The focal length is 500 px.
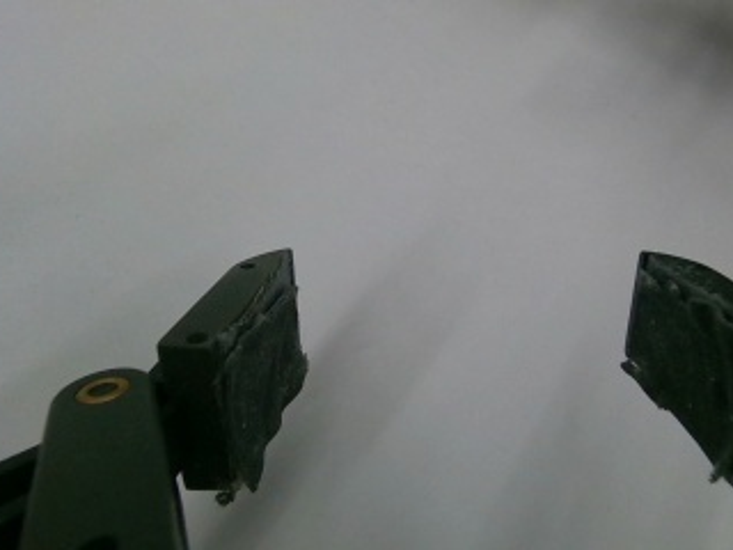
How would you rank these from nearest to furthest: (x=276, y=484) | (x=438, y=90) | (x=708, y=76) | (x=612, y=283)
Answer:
(x=276, y=484)
(x=612, y=283)
(x=438, y=90)
(x=708, y=76)

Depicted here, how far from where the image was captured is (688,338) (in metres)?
0.08

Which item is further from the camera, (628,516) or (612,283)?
(612,283)

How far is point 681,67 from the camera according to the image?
0.24m

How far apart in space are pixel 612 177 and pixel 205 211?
0.504 ft

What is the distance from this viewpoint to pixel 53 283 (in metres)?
0.13

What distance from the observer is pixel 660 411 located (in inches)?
5.91

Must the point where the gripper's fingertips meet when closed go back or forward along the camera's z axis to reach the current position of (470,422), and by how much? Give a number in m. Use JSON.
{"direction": "forward", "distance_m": 0.028}

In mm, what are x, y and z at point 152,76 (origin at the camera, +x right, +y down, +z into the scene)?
(-69, -65, 169)

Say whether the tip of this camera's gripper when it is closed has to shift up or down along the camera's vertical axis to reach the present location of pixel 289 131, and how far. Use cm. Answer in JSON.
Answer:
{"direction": "up", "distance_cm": 5.0}

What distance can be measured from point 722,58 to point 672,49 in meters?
0.03

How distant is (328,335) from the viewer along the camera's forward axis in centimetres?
14.2

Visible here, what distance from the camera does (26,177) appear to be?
14.6 centimetres

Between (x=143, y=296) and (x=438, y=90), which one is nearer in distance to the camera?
(x=143, y=296)

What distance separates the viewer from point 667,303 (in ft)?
0.27

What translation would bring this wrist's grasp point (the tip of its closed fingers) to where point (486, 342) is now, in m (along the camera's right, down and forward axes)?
(0.016, 0.019, 0.040)

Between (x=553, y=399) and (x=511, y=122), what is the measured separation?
0.11 m

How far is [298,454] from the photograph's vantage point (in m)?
0.13

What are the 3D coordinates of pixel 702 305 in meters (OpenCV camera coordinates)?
(0.054, 0.005, 0.074)

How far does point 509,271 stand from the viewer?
163 mm

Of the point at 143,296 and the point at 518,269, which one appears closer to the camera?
the point at 143,296

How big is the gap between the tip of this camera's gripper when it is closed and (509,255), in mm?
63

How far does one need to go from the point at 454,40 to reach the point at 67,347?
7.10 inches

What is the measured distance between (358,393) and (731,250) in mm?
165

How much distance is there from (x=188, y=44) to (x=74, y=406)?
0.15 meters

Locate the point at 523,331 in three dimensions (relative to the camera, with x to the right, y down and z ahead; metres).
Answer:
(0.050, 0.018, 0.154)

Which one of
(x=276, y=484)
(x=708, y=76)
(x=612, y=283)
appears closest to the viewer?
(x=276, y=484)
